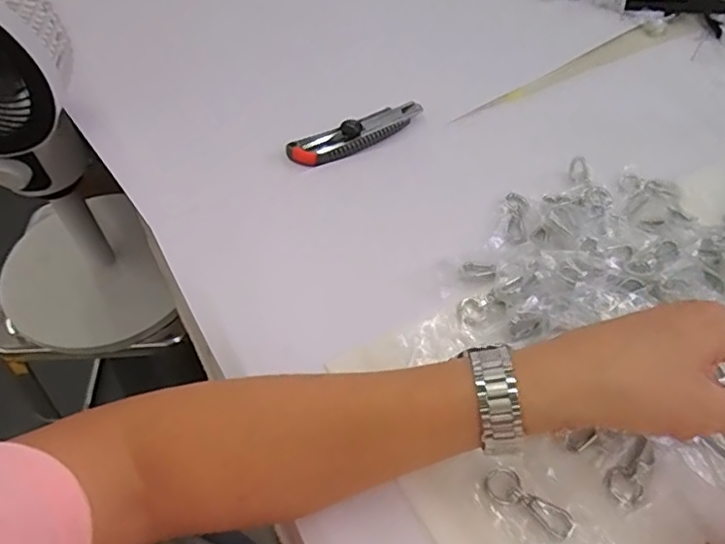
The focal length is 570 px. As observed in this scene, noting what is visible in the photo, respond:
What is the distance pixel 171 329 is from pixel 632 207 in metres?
0.604

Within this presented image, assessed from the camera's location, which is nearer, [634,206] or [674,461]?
[674,461]

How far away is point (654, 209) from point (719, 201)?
62 millimetres

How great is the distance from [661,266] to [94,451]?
0.422 metres

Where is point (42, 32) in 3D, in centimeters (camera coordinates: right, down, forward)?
(-28.1, -21.1, 50.1)

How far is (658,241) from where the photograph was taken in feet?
1.567

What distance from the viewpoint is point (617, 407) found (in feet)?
0.945

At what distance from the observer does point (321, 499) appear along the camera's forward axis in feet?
1.076

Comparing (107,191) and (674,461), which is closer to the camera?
(674,461)

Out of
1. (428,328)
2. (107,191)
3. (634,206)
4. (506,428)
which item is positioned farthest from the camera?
(107,191)

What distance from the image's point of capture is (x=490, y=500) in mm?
356

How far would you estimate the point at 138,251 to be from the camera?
0.840 metres

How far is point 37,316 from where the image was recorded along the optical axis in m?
0.796

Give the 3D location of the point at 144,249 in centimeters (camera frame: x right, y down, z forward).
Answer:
(-32.1, -3.4, 84.0)

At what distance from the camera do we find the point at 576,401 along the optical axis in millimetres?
288

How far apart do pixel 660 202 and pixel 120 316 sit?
67.9 cm

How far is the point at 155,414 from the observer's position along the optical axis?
1.070 feet

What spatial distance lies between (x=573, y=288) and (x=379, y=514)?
8.52 inches

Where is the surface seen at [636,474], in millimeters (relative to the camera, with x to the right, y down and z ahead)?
(177, 131, 369)

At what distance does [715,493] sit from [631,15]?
2.012 feet

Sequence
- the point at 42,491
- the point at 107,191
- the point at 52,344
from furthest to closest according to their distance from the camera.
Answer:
1. the point at 107,191
2. the point at 52,344
3. the point at 42,491

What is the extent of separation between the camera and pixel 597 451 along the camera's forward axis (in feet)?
1.236

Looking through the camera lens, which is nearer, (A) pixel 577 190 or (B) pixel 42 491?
(B) pixel 42 491
